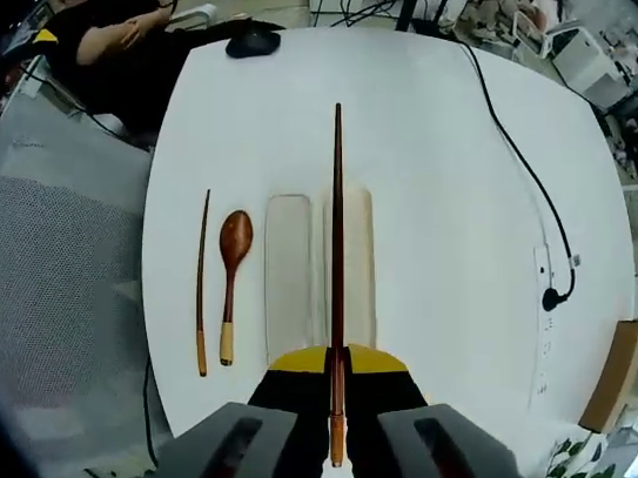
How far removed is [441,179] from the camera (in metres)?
0.29

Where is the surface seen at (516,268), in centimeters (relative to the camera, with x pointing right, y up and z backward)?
(28.0, -4.3, -27.0)

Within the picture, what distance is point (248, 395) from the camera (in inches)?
9.83

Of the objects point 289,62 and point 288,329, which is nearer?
point 288,329

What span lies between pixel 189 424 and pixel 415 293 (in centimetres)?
35.7

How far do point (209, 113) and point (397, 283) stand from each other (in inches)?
13.97

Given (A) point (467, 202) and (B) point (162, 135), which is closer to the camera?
(A) point (467, 202)

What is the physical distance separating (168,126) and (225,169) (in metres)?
0.15

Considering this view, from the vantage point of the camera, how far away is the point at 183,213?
0.948 feet

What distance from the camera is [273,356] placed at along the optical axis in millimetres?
258

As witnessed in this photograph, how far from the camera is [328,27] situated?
1.148 ft

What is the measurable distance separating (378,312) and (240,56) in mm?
458

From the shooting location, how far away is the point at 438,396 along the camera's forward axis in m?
0.24

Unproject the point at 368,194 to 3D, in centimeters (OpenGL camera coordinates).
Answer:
(5.7, 5.2, -28.2)

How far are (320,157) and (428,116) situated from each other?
178mm

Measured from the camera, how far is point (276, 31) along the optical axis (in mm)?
349

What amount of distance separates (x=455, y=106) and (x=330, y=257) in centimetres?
31.5

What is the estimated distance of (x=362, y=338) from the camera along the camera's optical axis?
252mm

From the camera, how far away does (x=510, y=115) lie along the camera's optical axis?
31.5cm

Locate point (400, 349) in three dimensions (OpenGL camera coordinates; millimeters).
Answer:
(93, -129, -258)

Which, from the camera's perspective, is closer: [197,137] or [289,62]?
[197,137]
